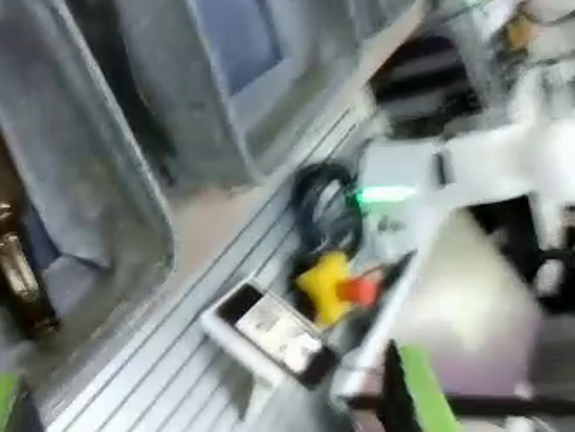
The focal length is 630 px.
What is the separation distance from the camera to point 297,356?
707 millimetres

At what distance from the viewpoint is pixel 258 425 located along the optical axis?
76.4 cm

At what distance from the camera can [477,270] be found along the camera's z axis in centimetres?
122.9

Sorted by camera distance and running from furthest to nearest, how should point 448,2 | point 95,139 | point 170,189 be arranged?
point 448,2 > point 170,189 > point 95,139

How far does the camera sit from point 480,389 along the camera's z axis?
1.111 m

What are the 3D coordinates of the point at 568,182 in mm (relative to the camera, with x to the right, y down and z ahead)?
(391, -45, 810)

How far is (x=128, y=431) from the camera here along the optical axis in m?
0.597

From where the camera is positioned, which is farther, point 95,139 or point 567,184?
point 567,184

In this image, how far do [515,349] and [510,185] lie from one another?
475 mm

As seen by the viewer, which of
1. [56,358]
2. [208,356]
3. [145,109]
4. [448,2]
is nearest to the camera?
[56,358]

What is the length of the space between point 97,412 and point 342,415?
464 millimetres

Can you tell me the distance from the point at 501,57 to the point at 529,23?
0.303 metres

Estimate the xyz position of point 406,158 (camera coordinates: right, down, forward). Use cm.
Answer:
(19.6, -9.3, 101.0)

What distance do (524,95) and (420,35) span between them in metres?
0.494

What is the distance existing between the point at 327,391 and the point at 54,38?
681 mm

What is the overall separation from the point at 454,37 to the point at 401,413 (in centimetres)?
197.1

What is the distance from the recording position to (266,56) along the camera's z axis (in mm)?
633

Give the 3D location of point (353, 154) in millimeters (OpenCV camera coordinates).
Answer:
(112, -102, 1051)

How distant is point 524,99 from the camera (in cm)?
215.7

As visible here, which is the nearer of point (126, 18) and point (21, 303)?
point (21, 303)

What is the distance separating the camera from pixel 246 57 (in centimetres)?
60.2

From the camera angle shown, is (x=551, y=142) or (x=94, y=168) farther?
(x=551, y=142)

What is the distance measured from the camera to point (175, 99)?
1.385 ft
